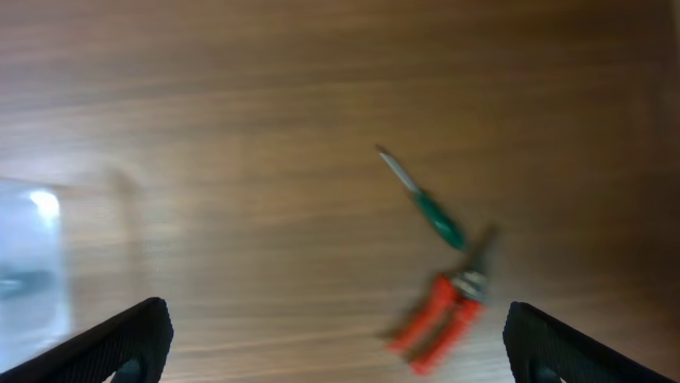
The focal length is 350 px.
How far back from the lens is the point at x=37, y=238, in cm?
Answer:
35.6
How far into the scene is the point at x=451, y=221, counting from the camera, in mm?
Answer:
363
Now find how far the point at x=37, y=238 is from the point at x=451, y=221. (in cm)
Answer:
43.3
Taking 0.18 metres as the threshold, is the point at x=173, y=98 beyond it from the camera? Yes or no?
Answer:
yes
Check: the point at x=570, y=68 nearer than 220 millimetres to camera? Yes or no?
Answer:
no
